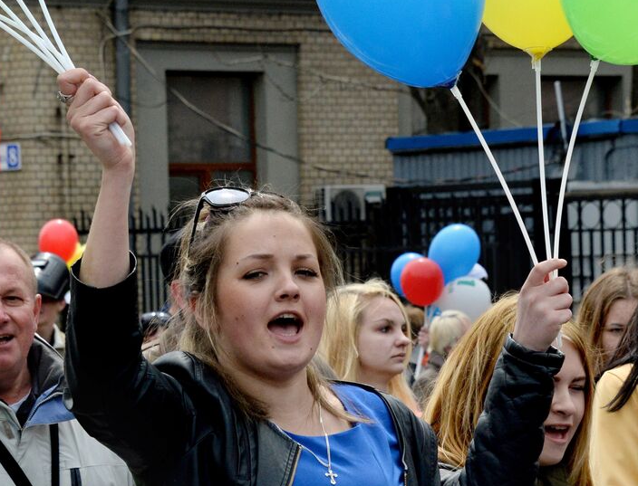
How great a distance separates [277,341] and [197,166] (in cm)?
1549

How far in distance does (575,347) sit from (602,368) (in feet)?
3.76

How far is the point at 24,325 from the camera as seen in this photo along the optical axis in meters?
4.23

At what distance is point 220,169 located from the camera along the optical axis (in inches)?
727

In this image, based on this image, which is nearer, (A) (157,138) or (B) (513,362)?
(B) (513,362)

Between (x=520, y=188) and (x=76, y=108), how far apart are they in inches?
440

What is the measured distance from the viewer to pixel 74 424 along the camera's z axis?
4.21m

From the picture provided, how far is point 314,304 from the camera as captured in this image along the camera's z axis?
2980 mm

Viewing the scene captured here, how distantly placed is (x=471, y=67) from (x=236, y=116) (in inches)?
150

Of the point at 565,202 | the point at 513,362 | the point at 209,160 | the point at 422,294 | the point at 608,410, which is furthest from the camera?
the point at 209,160

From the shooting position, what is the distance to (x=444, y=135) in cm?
1500

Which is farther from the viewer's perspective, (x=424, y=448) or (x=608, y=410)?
(x=608, y=410)

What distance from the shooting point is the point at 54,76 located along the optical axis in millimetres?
16834

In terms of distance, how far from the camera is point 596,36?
351cm

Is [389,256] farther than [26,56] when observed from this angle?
No

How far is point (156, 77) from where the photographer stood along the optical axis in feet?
58.5

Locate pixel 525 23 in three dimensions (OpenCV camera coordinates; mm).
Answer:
(515, -551, 3790)

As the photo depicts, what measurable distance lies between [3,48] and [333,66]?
4204 millimetres

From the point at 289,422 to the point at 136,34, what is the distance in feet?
49.6

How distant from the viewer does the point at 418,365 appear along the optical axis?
8.87m

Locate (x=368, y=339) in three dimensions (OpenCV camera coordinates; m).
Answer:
(0.19, 0.37, 5.70)

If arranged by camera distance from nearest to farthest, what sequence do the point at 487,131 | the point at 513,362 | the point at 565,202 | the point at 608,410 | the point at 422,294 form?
the point at 513,362
the point at 608,410
the point at 422,294
the point at 565,202
the point at 487,131

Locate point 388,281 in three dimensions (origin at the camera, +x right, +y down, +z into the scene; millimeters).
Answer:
(677, 374, 14655)
